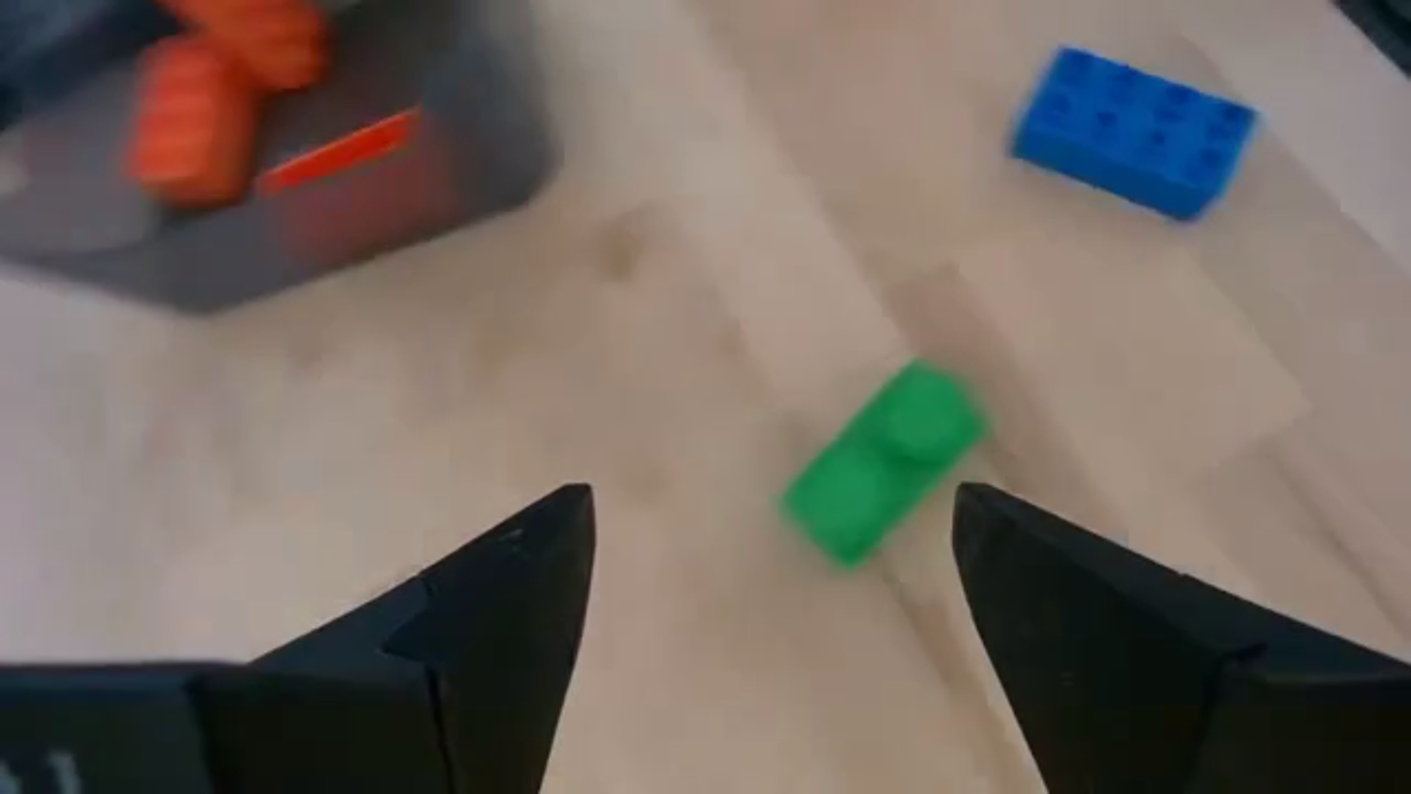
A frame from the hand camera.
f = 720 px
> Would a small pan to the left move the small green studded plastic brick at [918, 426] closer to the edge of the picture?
yes
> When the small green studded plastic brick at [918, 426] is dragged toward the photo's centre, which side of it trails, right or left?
right
